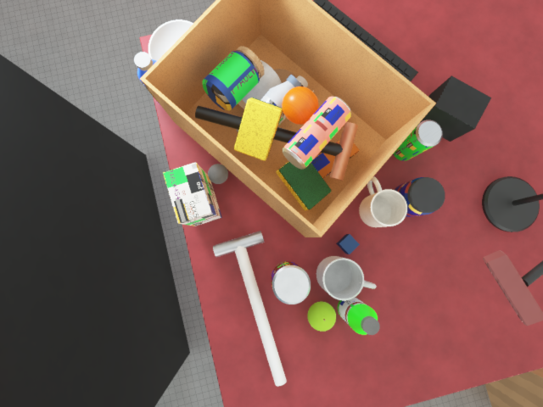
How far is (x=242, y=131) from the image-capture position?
644 mm

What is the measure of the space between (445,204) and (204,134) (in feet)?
1.858

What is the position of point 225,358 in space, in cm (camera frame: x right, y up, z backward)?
(-10.0, -33.6, -74.2)

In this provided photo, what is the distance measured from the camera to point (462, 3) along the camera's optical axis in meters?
0.834

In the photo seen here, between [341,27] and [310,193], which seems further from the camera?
[310,193]

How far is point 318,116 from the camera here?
590 mm

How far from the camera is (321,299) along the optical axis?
758mm

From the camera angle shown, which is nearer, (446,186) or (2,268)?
(2,268)

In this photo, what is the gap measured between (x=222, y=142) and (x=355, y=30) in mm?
409

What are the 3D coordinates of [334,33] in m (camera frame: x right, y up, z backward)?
(0.113, 0.304, -0.611)

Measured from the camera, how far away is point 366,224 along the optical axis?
77.2 cm

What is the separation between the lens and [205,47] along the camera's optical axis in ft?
2.155

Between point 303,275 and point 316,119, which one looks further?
point 303,275

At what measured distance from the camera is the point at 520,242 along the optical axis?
30.65 inches

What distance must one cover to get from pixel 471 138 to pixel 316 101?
0.430 metres

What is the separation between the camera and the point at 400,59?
80.2cm

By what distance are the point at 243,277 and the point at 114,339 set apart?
18.99 inches
